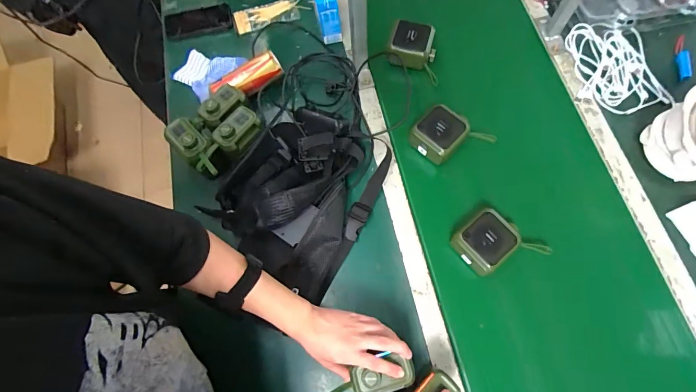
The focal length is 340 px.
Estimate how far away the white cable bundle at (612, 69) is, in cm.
72.4
